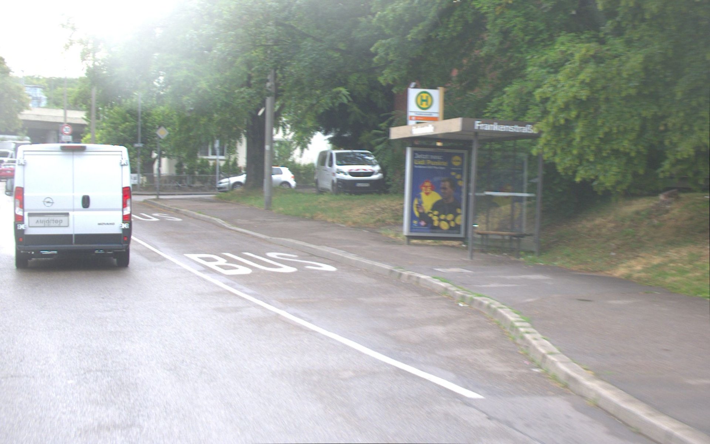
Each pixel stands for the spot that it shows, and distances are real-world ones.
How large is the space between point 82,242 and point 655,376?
13506 millimetres

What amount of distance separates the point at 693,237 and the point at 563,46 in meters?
6.60

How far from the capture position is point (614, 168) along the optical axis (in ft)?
65.3

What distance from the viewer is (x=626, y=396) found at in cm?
892

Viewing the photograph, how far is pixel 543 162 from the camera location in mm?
25777

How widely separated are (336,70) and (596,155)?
54.5ft

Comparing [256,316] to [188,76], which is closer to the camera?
[256,316]

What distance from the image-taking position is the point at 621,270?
2026 centimetres

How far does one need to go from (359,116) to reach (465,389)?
4474cm

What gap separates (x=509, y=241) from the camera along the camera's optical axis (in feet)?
86.0

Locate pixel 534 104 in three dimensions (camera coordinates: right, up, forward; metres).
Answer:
(3.81, 2.35, 26.60)

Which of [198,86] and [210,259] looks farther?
[198,86]

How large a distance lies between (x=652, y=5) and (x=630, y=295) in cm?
599

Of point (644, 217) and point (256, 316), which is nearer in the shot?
point (256, 316)

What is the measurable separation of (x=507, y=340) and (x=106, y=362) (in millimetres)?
4208

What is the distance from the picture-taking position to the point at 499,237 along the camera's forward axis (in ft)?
86.3

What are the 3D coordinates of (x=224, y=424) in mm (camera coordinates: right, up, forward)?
(-858, -1374, 8489)

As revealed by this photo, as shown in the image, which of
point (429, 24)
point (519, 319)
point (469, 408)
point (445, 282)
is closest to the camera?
point (469, 408)

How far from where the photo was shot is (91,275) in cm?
2102

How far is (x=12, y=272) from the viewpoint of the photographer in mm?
21333

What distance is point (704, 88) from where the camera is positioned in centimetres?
1902

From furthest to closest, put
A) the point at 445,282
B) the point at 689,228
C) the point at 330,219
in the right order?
1. the point at 330,219
2. the point at 689,228
3. the point at 445,282

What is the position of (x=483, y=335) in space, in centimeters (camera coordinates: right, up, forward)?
(141, -127, 1370)
